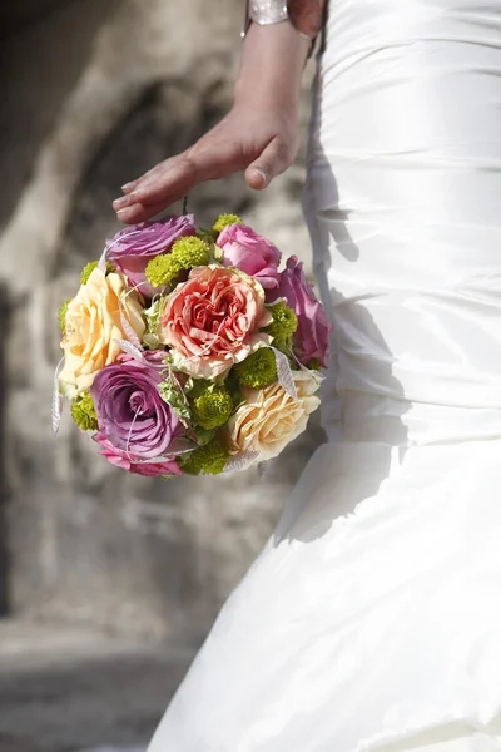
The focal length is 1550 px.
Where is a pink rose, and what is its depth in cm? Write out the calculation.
Pixel: (213, 321)
Edge pixels: (175, 365), (251, 277)
Size in the image = sqrt((251 - 175)^2 + (365 - 277)^2) = 116 px
Real size ≈ 8.9 cm
Distance from the camera = focal length * real size / size in the image = 1550 * 8.9 / 116 = 118.9 cm
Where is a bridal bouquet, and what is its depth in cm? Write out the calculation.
Pixel: (191, 350)
Edge pixels: (55, 385), (323, 312)
Size in the image = sqrt((323 - 55)^2 + (385 - 312)^2) = 278 px
Real size ≈ 21.8 cm
Distance from the camera = focal length * real size / size in the image = 1550 * 21.8 / 278 = 121.5 cm
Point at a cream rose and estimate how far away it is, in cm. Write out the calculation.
Pixel: (97, 329)
Edge pixels: (68, 396), (119, 275)
Size in the image = sqrt((119 - 68)^2 + (396 - 275)^2) = 131 px
Real size ≈ 10.4 cm
Distance from the camera = focal length * real size / size in the image = 1550 * 10.4 / 131 = 123.1 cm
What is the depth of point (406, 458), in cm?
122.4
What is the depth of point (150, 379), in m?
1.198
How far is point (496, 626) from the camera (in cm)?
111.7
